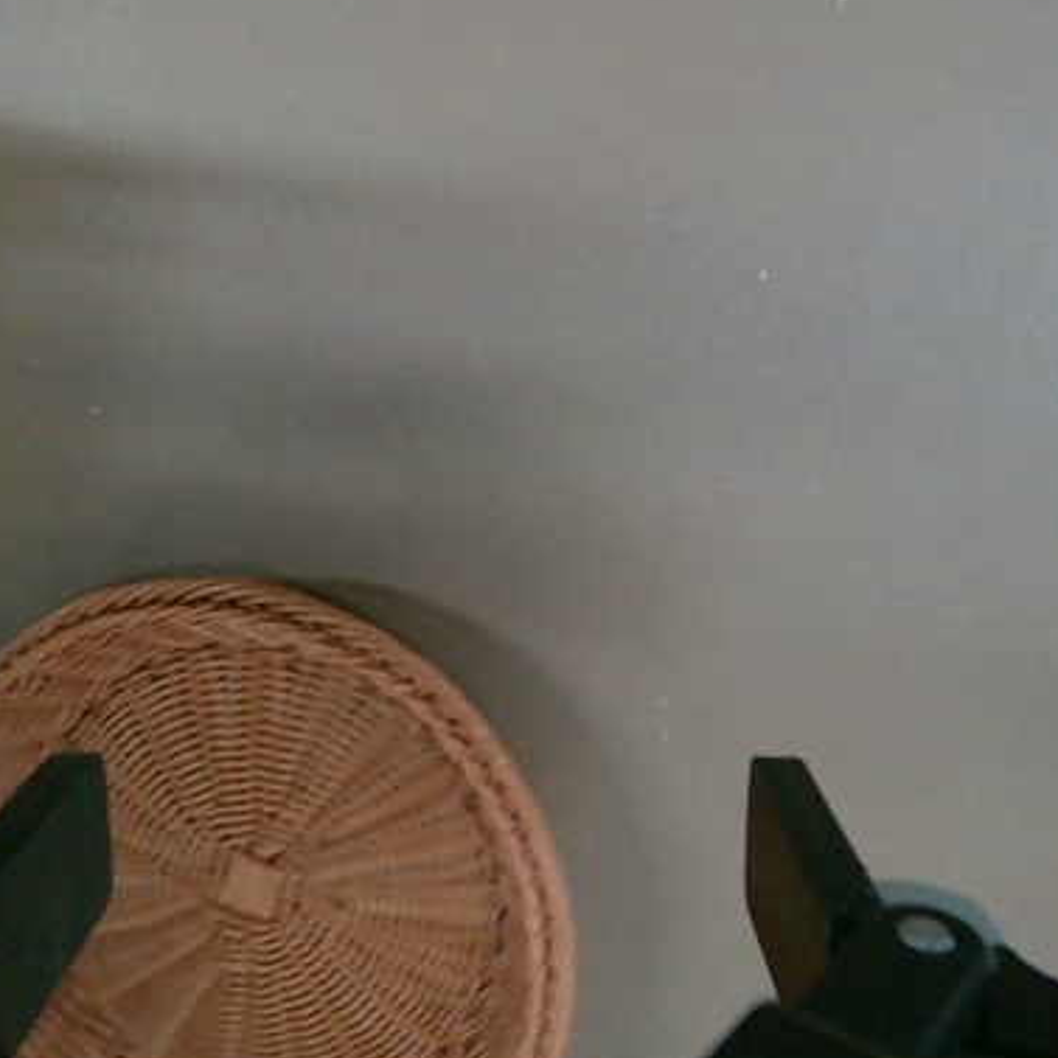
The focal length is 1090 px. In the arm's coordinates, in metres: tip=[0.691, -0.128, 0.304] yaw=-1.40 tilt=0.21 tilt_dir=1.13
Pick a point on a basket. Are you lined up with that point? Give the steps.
Basket: pixel (245, 837)
Where the gripper would land: (611, 511)
Error right in the image ≈ -0.162 m
Error up in the image ≈ -0.146 m
Image right, in the arm's axes = (cos(yaw), sin(yaw)) = (cos(-1.40), sin(-1.40)) = (0.170, -0.985)
Image up, in the arm's axes = (-sin(yaw), cos(yaw)) = (0.985, 0.170)
Move = error right · image right + error up · image up = -0.162 · (0.170, -0.985) + (-0.146) · (0.985, 0.170) = (-0.171, 0.135) m
Target = tip + move = (0.691, -0.128) + (-0.171, 0.135) = (0.520, 0.007) m
Length of the move = √((-0.171)² + 0.135²) = 0.218 m
Lined up (within 0.02 m)? 0.218 ≥ 0.02, so no
